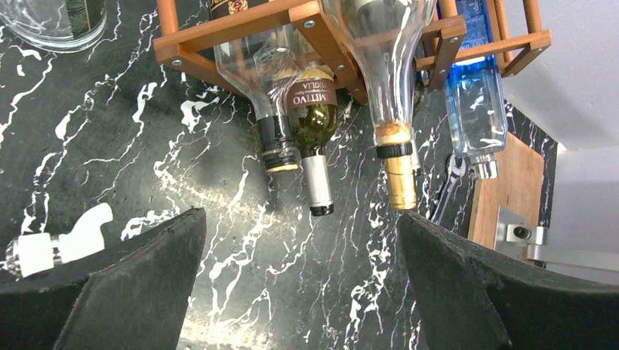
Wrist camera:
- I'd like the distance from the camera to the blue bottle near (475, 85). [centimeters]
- 42.7 centimeters
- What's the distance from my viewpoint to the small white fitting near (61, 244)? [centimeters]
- 30.1 centimeters
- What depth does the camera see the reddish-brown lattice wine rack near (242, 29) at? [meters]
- 0.228 meters
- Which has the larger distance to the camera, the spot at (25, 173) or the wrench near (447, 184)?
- The wrench near (447, 184)
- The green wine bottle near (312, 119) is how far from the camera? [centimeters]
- 36.3 centimeters
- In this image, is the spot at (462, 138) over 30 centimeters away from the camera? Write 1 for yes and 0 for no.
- 1
